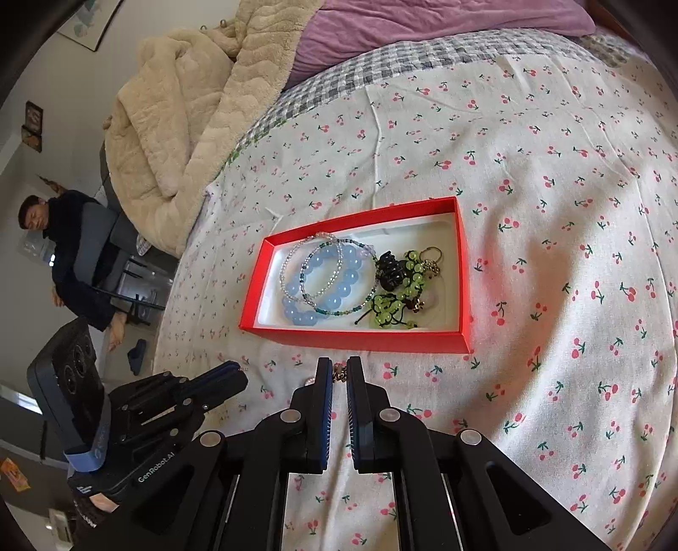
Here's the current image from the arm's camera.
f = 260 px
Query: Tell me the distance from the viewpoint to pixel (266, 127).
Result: 41.1 centimetres
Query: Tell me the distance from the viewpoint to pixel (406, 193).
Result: 23.4 centimetres
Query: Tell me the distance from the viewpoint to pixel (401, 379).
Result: 18.5 centimetres
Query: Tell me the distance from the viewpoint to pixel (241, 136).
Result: 46.4 centimetres
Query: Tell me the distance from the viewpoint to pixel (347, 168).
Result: 29.0 centimetres
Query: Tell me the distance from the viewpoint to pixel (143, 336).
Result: 151.4 centimetres
